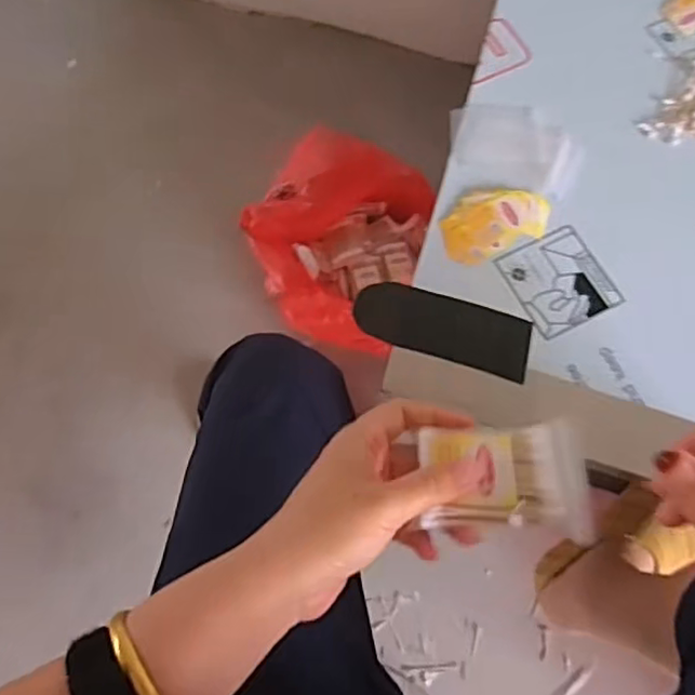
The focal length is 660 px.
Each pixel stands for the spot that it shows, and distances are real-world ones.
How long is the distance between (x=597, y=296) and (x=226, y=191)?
688mm

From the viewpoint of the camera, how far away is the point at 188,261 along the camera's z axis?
1099 mm

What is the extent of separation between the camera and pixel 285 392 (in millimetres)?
553

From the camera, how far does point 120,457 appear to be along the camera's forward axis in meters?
1.009

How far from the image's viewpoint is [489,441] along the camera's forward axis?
0.376m

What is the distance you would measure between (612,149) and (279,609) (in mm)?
597

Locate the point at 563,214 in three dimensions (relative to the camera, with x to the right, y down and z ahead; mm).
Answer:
(228, -145, 713)

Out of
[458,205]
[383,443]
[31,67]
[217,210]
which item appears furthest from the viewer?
[217,210]

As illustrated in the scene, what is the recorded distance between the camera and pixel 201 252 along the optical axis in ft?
3.635

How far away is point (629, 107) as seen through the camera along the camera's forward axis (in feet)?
2.373

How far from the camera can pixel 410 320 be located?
2.120 feet

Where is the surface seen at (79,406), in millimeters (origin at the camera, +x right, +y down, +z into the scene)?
(-407, 87, 989)

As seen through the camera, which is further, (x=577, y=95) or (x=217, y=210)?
(x=217, y=210)

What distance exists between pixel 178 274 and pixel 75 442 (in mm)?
312

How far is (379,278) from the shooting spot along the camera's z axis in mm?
1066

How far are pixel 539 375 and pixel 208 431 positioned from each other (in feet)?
1.005

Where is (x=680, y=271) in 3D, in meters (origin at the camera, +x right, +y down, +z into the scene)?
(0.330, -0.079, 0.685)

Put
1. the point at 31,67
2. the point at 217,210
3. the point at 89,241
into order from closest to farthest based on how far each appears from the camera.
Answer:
1. the point at 31,67
2. the point at 89,241
3. the point at 217,210

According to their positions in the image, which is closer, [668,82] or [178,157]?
[668,82]

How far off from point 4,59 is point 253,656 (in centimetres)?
90.1

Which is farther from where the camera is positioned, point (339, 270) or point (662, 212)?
point (339, 270)

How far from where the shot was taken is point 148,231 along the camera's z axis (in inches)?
41.90

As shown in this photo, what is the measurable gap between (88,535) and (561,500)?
794 millimetres
